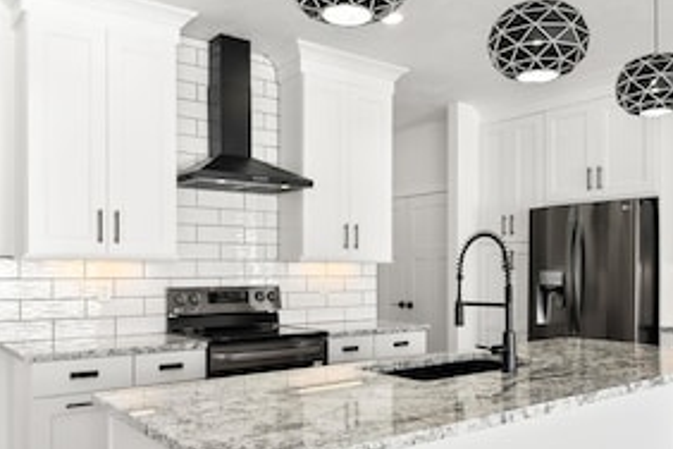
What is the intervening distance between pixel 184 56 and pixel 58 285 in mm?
1601

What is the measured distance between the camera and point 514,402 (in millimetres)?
1778

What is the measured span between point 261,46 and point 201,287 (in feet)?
5.28

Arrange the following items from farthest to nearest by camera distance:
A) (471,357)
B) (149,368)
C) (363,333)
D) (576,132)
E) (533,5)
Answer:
(576,132), (363,333), (149,368), (471,357), (533,5)

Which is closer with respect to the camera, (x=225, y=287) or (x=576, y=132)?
(x=225, y=287)

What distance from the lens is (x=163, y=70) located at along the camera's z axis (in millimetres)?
3842

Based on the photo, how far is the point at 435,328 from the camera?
5.91 metres

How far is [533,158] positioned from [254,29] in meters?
2.48

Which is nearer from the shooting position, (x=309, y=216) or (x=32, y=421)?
(x=32, y=421)

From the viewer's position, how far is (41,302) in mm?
3659

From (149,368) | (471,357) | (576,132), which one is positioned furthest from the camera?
(576,132)

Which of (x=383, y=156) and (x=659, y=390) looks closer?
(x=659, y=390)

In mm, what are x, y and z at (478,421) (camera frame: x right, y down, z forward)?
(360, 498, 1588)

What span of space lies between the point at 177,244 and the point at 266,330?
2.48 feet

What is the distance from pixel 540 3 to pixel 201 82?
2.63 meters

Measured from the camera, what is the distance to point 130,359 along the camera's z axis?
3.31 meters

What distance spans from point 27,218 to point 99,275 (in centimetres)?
58

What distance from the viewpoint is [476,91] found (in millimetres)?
5319

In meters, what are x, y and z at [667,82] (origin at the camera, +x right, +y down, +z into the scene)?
(1.27, -0.54, 2.50)

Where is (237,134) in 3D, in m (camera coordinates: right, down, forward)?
(-0.59, -0.53, 4.16)

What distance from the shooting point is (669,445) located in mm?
2820

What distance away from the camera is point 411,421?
1576 mm

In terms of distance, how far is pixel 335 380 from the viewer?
2204 mm
